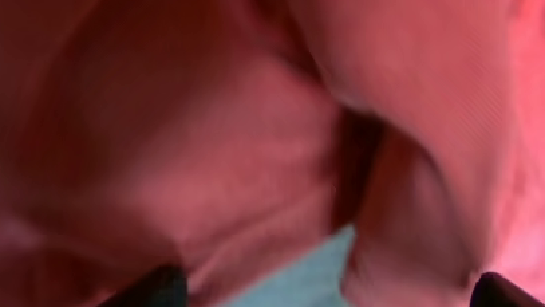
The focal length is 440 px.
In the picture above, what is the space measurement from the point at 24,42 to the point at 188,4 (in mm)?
29

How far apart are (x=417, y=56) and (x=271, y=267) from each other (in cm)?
6.3

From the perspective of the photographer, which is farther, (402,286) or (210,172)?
(402,286)

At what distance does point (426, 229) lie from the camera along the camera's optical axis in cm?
10.9

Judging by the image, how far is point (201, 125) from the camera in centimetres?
9.3

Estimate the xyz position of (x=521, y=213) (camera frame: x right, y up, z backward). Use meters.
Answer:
(0.074, -0.018, -0.121)

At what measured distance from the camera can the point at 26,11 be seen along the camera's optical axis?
3.16 inches

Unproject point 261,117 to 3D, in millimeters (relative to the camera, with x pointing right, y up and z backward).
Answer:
(-2, 8, -94)

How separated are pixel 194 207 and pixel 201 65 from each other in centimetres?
3.2

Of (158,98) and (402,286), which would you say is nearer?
(158,98)

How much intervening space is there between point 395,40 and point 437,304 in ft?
0.26

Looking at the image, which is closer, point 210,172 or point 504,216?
point 210,172

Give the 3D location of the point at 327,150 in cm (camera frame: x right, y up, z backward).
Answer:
(1.3, 0.1, -10.2)

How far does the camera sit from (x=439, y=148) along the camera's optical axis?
98 millimetres

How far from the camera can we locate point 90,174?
0.09 metres

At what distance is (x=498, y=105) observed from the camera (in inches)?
3.88

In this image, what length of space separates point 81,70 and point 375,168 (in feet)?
0.22

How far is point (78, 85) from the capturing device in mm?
88

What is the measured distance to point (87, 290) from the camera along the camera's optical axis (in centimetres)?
10.7

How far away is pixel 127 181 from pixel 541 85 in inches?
4.03

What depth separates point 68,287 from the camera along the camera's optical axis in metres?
0.10
